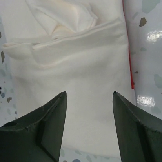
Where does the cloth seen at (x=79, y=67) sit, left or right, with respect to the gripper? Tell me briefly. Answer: Should be left.
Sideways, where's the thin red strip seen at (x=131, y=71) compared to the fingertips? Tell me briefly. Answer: Probably 59 millimeters right.
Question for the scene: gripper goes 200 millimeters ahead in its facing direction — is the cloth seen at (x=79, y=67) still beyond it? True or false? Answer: False
